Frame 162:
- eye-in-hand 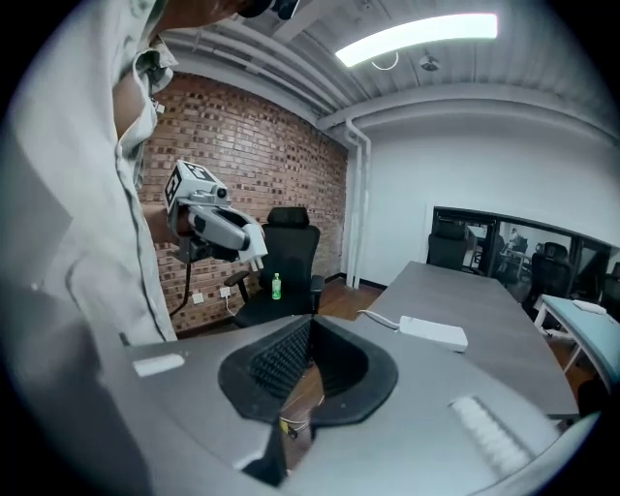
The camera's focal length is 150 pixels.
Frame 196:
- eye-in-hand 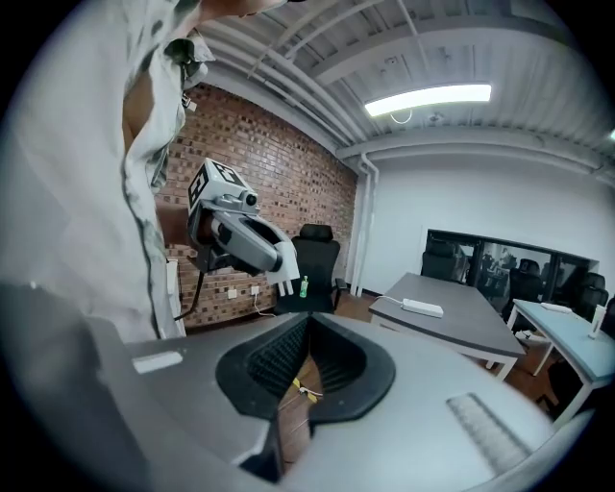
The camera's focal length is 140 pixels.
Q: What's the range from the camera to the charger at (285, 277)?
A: approximately 0.14 m
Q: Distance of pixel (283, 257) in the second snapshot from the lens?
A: approximately 0.14 m
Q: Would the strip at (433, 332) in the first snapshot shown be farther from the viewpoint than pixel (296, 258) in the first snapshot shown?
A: nope
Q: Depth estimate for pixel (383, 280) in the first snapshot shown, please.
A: approximately 2.01 m
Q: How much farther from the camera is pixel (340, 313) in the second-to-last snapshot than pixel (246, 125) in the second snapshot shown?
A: 0.48 m
